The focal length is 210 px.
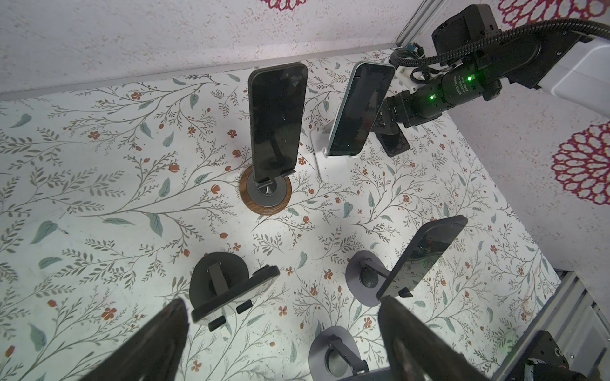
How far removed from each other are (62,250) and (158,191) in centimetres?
13.0

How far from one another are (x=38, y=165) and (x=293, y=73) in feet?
1.239

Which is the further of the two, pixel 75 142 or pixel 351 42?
pixel 351 42

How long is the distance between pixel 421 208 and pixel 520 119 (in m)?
0.356

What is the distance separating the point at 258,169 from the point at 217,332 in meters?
0.218

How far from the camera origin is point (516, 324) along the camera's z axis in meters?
0.432

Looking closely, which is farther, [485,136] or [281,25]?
[485,136]

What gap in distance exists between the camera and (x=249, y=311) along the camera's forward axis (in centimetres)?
31.3

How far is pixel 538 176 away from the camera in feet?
1.749

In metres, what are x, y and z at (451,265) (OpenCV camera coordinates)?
(0.338, 0.147, 0.437)

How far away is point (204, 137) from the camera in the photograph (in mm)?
385

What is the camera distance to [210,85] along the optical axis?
425 mm

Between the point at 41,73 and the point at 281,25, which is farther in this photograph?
the point at 281,25

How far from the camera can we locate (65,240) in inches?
11.14

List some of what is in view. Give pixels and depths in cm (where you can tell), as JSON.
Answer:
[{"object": "pale blue phone", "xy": [359, 110], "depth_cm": 34.5}, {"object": "white stand", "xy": [329, 166], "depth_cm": 42.8}, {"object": "empty black phone stand", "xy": [227, 286]}]

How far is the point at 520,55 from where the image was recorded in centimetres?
26.7

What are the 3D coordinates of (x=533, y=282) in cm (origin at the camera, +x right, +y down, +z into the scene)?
(55.9, 19.7, 48.2)

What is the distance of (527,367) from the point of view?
39.4cm
